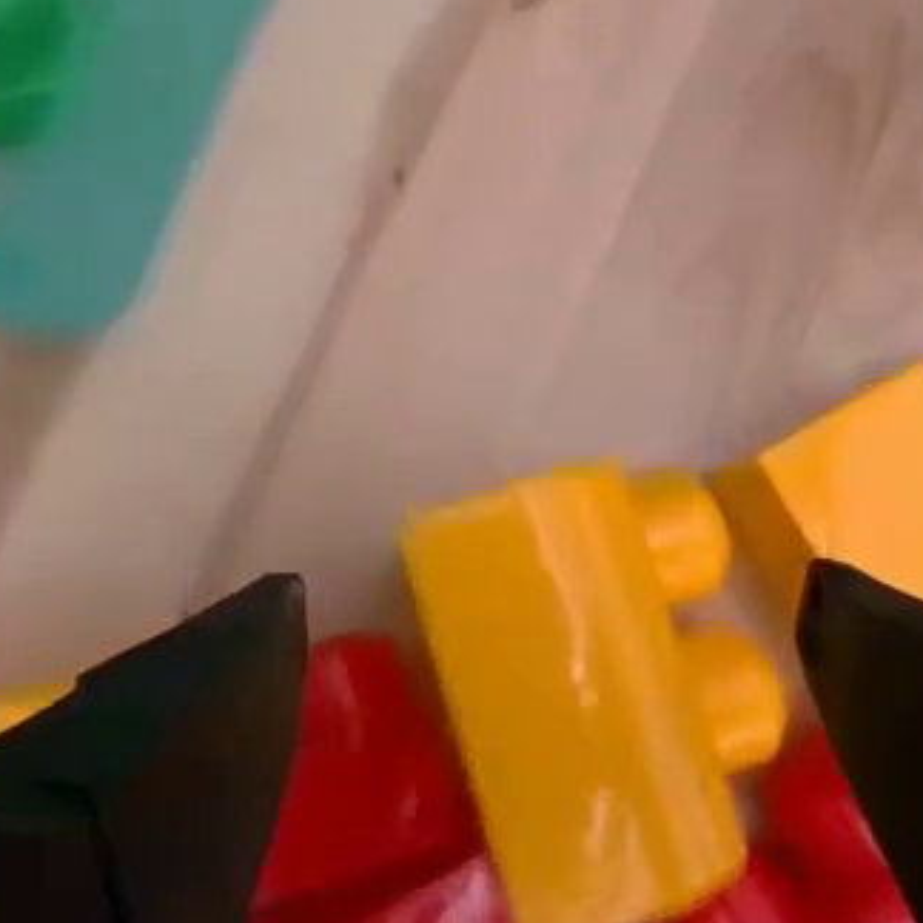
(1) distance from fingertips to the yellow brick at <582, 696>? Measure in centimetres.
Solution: 3.5cm
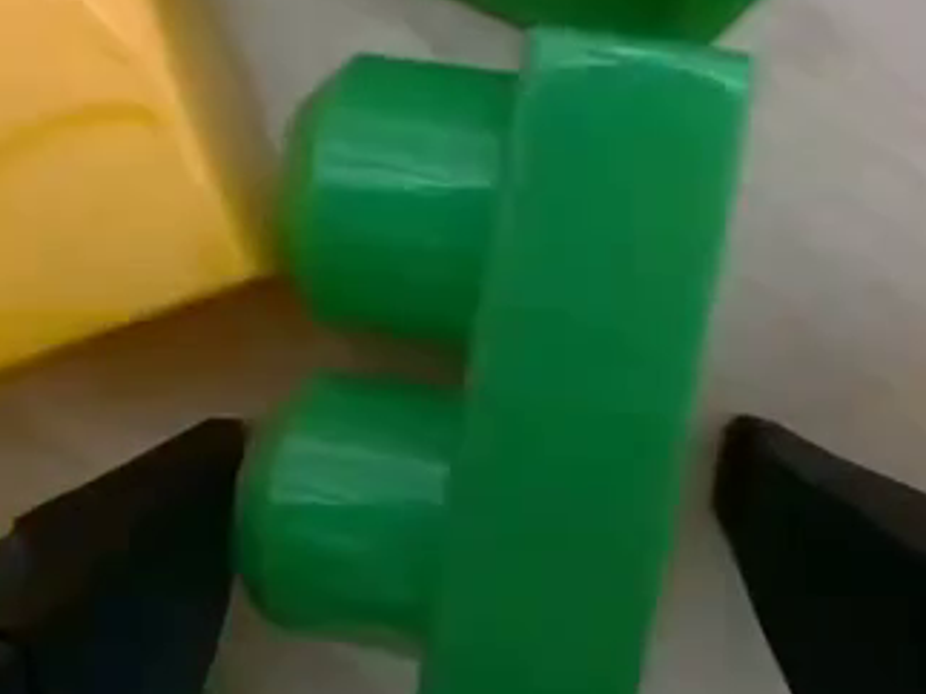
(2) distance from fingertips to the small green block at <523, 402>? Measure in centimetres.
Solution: 2.8cm
